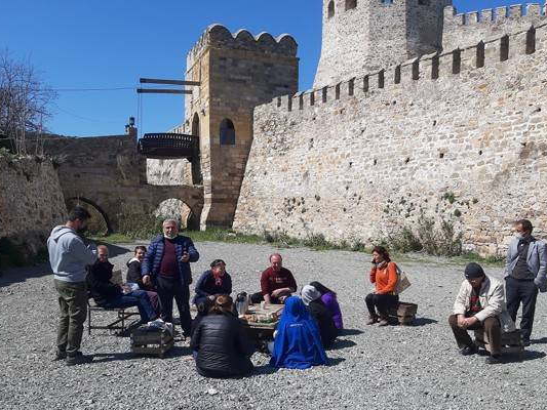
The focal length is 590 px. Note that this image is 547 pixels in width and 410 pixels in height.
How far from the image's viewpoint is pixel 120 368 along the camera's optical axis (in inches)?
223

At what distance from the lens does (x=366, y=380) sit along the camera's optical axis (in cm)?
512

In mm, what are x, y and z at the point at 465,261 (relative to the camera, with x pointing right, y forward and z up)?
(4469, 13529, -1327)

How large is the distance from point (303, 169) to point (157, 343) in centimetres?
1529

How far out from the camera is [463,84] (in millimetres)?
14778

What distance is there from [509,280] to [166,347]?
12.0 ft

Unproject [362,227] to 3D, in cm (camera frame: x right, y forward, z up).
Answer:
(272, 1782, -67)

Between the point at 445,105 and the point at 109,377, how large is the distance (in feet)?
40.3

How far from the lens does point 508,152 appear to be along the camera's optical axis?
44.1 feet

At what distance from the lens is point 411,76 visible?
53.5 ft

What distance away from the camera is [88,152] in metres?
24.0

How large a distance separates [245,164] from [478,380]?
64.7 feet

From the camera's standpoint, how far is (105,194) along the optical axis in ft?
77.5

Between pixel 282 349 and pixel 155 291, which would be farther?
pixel 155 291

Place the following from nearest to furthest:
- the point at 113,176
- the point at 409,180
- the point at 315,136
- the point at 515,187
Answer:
the point at 515,187, the point at 409,180, the point at 315,136, the point at 113,176

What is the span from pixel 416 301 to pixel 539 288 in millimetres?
2927

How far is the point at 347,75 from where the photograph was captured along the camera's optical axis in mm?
25605

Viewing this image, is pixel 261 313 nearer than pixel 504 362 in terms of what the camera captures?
No

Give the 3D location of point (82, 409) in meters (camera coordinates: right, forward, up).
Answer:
(-1.44, 4.53, -1.55)

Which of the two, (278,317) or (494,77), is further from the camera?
(494,77)

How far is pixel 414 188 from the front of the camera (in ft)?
52.6

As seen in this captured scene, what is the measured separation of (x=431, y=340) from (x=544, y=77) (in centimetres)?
880

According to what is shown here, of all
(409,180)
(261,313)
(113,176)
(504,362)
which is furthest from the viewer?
(113,176)
